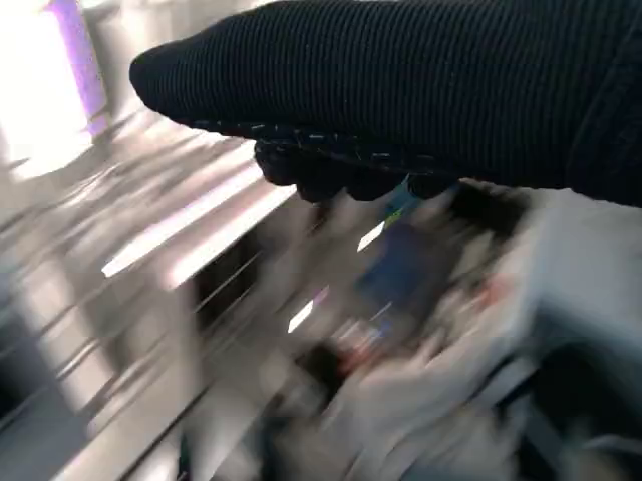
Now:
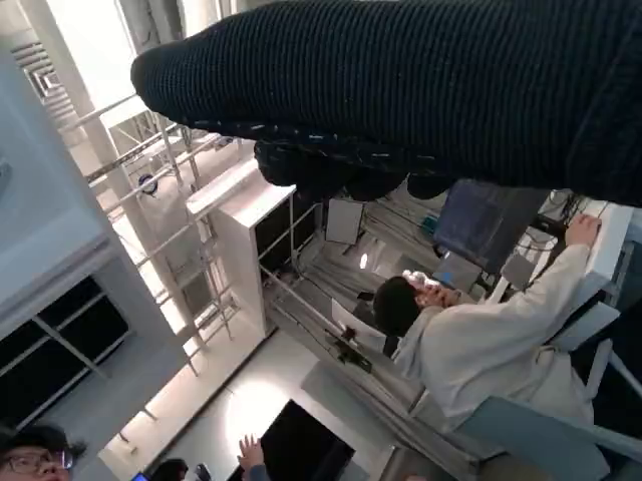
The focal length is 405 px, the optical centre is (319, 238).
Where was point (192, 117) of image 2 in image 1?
on the gripper
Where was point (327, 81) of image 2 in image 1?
on the gripper
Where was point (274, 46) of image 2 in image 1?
on the gripper
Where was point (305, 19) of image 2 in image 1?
on the gripper
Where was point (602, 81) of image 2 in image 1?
on the gripper
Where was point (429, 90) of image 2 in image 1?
on the gripper
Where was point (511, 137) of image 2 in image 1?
on the gripper
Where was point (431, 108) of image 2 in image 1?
on the gripper
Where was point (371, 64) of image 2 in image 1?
on the gripper
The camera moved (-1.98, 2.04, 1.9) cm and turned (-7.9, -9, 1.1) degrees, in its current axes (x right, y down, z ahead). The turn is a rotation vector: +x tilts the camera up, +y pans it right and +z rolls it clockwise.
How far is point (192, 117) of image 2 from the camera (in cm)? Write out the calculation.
In image 1: it moves with the camera, so can't triangulate
Depth ≈ 8.2 cm
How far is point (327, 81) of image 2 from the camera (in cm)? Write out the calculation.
In image 1: it moves with the camera, so can't triangulate
Depth ≈ 6.6 cm
